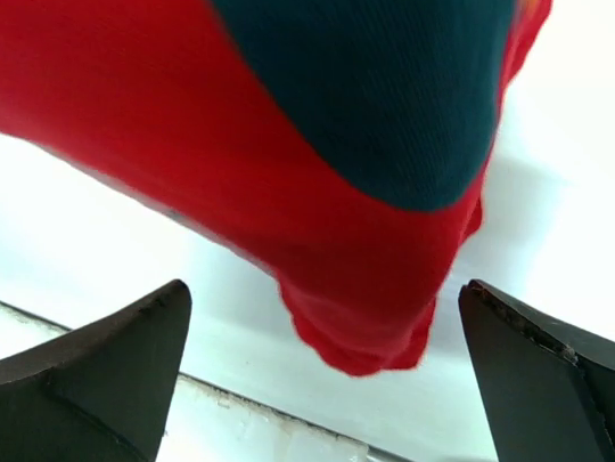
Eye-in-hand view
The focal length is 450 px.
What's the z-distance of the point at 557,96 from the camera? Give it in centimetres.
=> 15.2
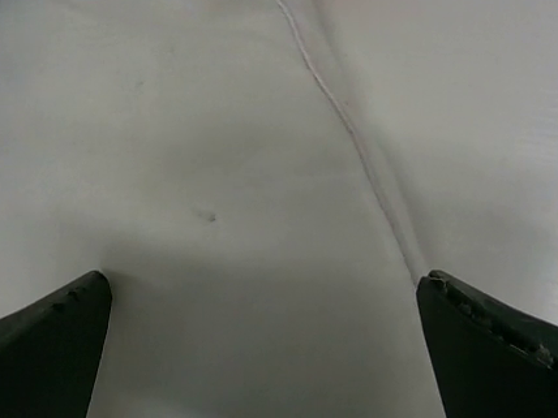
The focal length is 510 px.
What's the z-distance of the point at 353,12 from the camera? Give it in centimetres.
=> 29.4
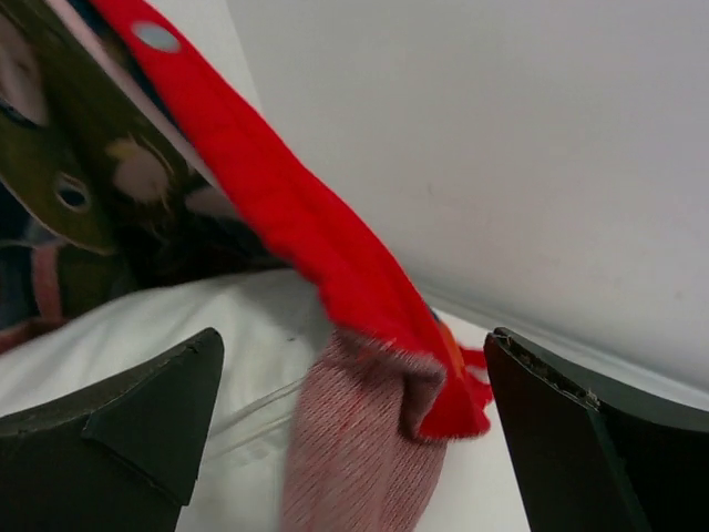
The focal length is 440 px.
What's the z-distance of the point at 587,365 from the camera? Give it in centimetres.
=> 71.1
